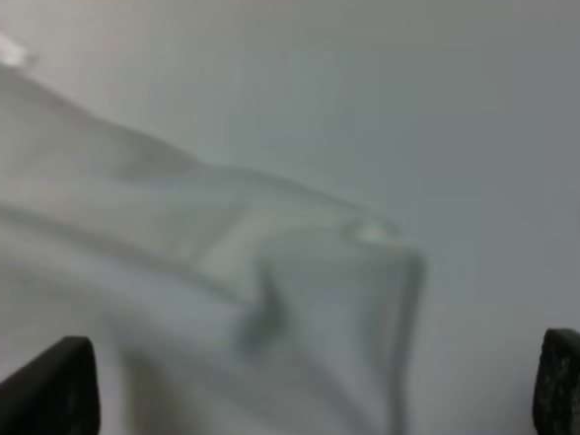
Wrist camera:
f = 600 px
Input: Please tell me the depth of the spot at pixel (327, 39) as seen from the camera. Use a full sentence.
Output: Measured from the camera, the spot at pixel (327, 39) is 18.9 centimeters away.
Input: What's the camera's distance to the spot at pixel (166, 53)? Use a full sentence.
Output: The distance between the lens and the spot at pixel (166, 53) is 19.0 centimeters.
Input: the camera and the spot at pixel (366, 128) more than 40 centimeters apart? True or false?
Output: false
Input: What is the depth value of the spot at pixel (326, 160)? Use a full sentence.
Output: The z-distance from the camera to the spot at pixel (326, 160) is 18.7 centimeters.
